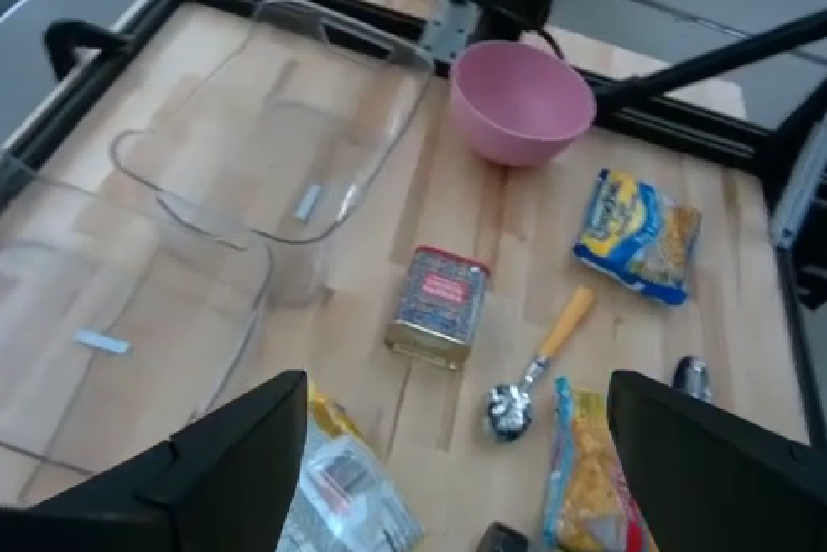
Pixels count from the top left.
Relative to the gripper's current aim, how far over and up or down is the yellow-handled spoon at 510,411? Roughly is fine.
64 millimeters to the right, 169 millimeters down
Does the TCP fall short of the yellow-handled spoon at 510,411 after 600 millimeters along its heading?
No
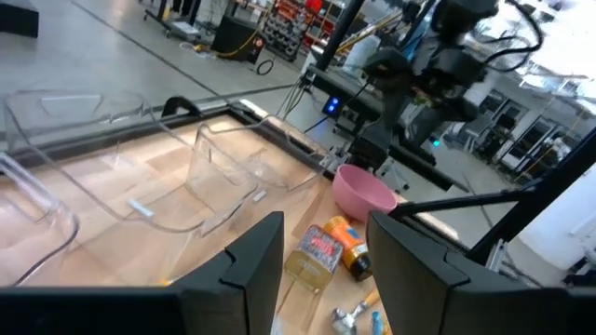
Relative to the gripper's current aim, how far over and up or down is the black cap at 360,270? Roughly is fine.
86 millimeters to the right, 263 millimeters down
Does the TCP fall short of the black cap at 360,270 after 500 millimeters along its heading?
No
